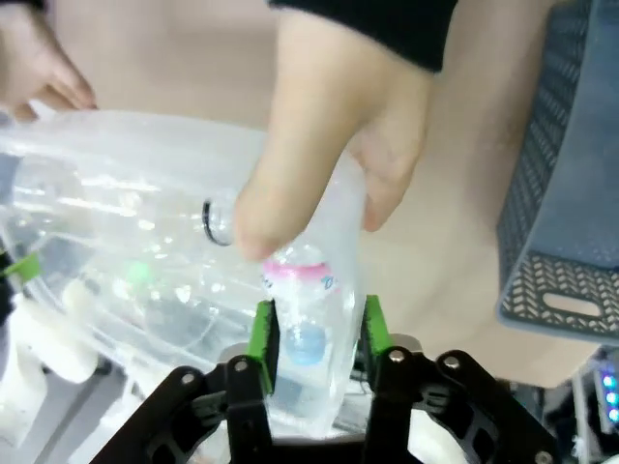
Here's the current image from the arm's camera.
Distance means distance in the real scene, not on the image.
1. Give me the direct distance from point <477, 87> to point <368, 273>. Use a full sentence.
The vector from point <477, 87> to point <368, 273> has a length of 11.0 in.
2. Estimate how far from the lens point <524, 51> is. Use a full sentence.
The estimated depth of point <524, 51> from the camera is 9.9 in.
3. how about point <368, 273>, is it farther than 40 in from the camera
Write 1 for yes and 0 for no.
0
4. Could you estimate how far point <236, 42> is from the camera? Use a full sentence.
Looking through the camera, point <236, 42> is about 13.2 in away.
5. For this image, determine the depth of point <531, 284>. Use a full sentence.
The distance between the lens and point <531, 284> is 12.9 in.
